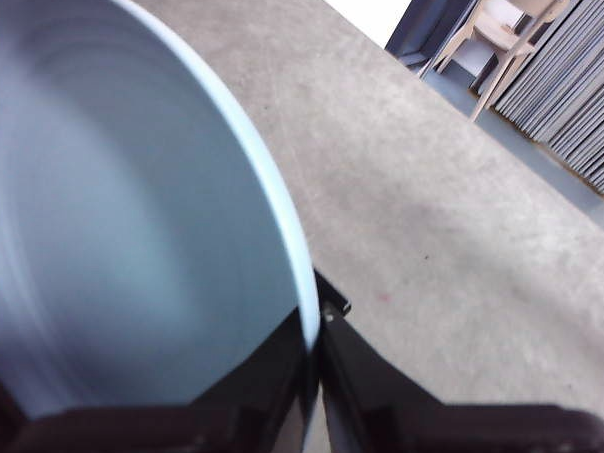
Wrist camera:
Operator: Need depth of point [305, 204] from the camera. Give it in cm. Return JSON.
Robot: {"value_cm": 44.4}
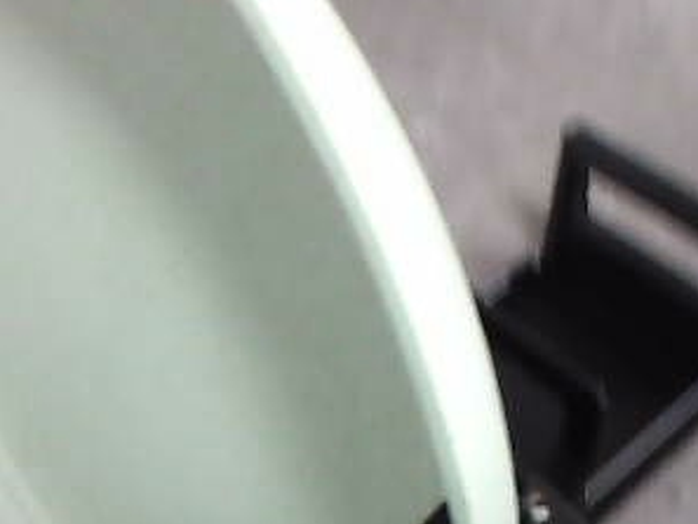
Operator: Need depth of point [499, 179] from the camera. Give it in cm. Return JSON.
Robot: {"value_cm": 56.7}
